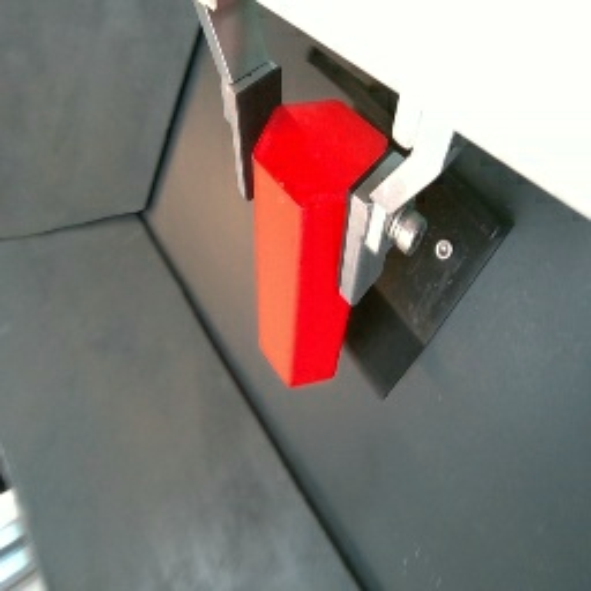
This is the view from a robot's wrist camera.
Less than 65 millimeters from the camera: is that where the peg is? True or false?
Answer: false
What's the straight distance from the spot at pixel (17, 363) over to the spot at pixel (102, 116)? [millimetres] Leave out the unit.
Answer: 210
